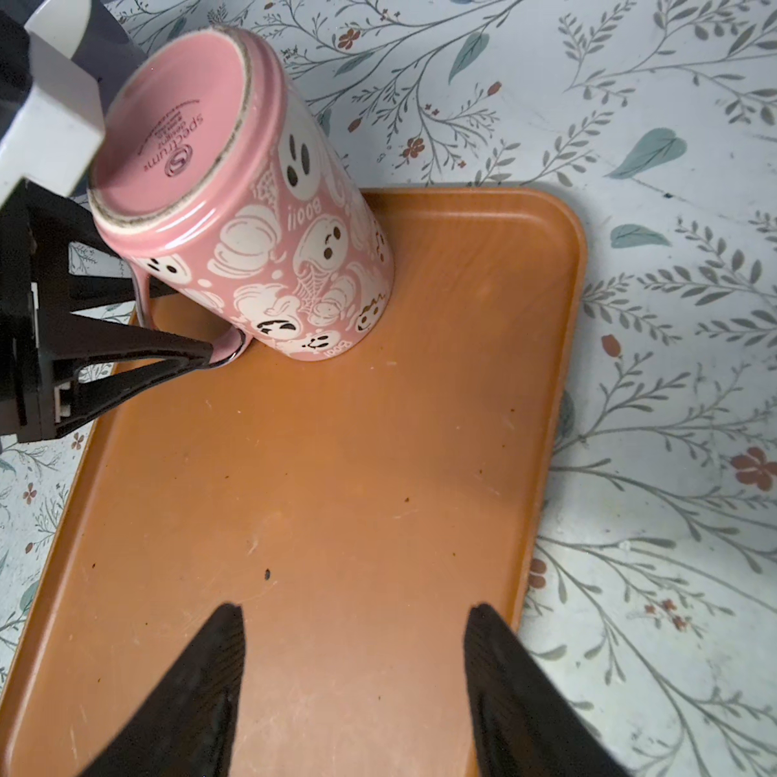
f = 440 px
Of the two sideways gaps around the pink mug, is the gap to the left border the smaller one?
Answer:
yes
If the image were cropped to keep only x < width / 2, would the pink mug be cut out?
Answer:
no
